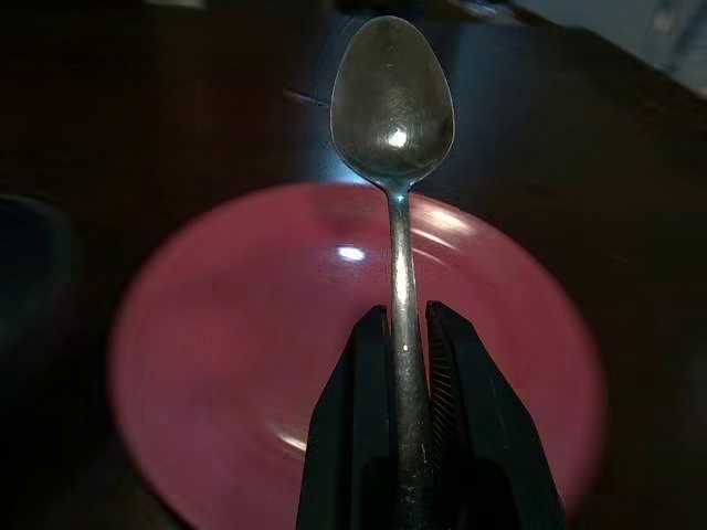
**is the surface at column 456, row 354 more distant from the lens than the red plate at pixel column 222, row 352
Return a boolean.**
False

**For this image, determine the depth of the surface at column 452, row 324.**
0.093 m

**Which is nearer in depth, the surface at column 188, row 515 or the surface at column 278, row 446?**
The surface at column 188, row 515

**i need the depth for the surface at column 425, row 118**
0.134 m

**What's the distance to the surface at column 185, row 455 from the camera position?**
0.143 m

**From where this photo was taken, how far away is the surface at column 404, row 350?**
0.091 m

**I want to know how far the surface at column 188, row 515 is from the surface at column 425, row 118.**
0.135 m

